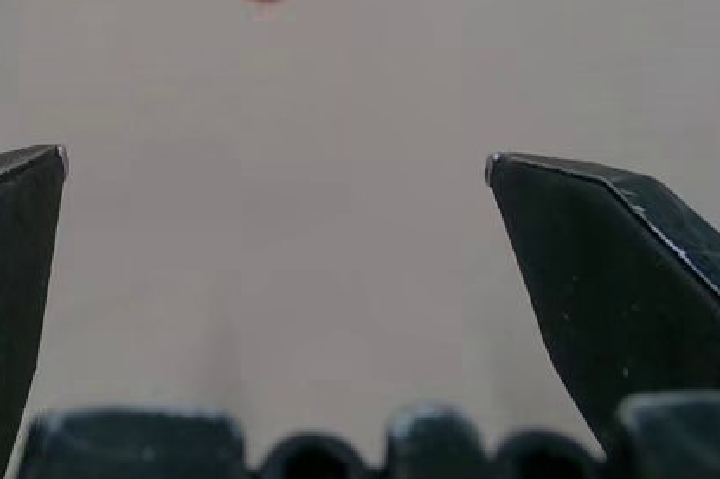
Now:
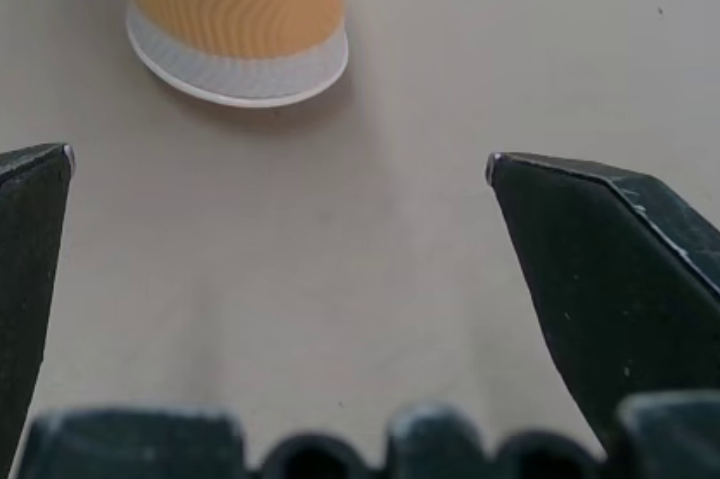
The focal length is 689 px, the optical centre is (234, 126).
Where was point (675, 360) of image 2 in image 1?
on the gripper
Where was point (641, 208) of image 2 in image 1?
on the gripper
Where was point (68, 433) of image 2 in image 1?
on the gripper
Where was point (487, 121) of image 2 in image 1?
hidden
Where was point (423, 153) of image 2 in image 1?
hidden
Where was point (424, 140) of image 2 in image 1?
hidden
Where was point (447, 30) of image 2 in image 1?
[558, 86]
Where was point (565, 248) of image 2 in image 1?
on the gripper
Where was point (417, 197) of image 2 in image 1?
hidden
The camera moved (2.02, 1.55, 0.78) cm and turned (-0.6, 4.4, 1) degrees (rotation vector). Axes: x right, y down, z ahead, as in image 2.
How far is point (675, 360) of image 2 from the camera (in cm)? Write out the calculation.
In image 1: it moves with the camera, so can't triangulate
Depth ≈ 6.5 cm
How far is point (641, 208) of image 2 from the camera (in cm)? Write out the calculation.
In image 1: it moves with the camera, so can't triangulate
Depth ≈ 7.0 cm
